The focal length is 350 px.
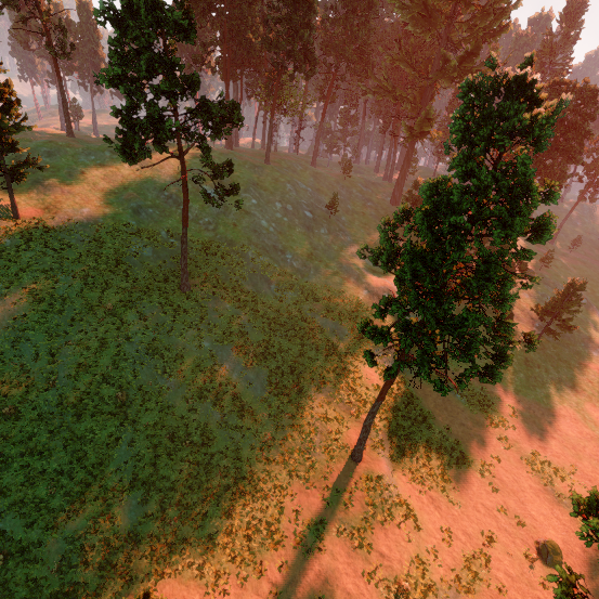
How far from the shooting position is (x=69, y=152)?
136ft

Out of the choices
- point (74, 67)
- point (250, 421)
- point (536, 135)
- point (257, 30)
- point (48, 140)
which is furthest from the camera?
point (74, 67)

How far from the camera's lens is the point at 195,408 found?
2560 cm

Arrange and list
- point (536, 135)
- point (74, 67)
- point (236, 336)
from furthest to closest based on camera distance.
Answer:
point (74, 67), point (236, 336), point (536, 135)

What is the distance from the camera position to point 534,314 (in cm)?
4476

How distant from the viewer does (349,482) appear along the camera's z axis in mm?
23932

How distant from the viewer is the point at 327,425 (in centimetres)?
2725

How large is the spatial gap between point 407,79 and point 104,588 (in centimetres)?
7753

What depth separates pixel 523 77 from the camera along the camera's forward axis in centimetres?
1227

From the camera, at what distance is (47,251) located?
29523mm

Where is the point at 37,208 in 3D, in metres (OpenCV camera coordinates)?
(-24.51, -8.38, 33.39)

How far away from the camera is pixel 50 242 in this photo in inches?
1192

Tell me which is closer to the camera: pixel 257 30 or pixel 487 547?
pixel 487 547

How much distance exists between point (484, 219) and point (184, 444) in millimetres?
22220

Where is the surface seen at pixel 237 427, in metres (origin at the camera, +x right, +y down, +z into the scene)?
(-4.57, 9.56, 25.32)

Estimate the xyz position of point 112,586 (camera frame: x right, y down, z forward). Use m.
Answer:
(-9.67, 14.86, 17.28)

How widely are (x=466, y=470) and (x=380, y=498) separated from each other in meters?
8.42

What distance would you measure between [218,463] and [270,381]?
7.49 meters

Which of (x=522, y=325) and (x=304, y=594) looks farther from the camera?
(x=522, y=325)

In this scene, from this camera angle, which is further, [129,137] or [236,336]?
[236,336]

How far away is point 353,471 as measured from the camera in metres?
24.6

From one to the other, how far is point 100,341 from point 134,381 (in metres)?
4.22

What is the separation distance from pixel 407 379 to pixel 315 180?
3711 cm
